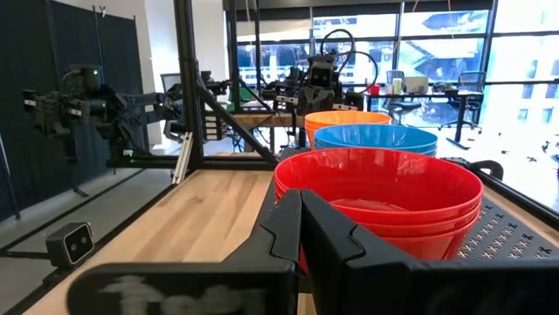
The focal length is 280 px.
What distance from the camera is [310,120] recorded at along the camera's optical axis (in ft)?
1.360

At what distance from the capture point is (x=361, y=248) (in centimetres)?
6.5

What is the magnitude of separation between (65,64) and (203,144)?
2648 mm

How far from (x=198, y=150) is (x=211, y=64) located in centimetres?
365.9

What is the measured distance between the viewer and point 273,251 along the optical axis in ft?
0.206

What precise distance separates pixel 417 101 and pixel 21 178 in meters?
5.140

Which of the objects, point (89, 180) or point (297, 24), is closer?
point (89, 180)

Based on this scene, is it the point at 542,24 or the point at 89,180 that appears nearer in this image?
the point at 89,180

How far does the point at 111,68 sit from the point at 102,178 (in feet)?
3.946

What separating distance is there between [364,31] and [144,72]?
11.504ft

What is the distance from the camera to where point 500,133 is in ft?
15.479

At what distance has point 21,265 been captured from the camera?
171.2 cm

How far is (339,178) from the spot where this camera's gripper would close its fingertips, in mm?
126

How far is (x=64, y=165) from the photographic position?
8.806 ft

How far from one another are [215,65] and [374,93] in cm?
246.7

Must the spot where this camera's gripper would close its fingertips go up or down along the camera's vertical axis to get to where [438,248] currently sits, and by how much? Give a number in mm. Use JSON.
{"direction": "down", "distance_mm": 22}

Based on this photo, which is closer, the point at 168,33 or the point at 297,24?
the point at 168,33

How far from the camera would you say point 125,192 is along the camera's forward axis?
2837 millimetres

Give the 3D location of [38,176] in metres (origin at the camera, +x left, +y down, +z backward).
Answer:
(2.090, 0.171, -2.465)

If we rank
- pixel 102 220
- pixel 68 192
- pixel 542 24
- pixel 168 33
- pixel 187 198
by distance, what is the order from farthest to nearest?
pixel 542 24 → pixel 168 33 → pixel 68 192 → pixel 102 220 → pixel 187 198

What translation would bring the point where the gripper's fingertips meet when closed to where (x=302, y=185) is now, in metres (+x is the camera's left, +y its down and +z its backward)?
(-0.007, 0.003, -0.104)

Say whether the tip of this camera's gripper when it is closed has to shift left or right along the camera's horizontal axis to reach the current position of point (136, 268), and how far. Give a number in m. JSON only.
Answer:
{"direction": "left", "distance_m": 0.028}

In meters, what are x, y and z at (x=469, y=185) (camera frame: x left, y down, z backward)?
(-0.107, 0.016, -0.158)

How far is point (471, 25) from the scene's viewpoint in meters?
4.516

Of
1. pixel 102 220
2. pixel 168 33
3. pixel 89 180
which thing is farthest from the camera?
pixel 168 33

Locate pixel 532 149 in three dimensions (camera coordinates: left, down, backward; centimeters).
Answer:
(-362.6, -10.6, -403.2)

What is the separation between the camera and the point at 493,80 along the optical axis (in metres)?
4.639
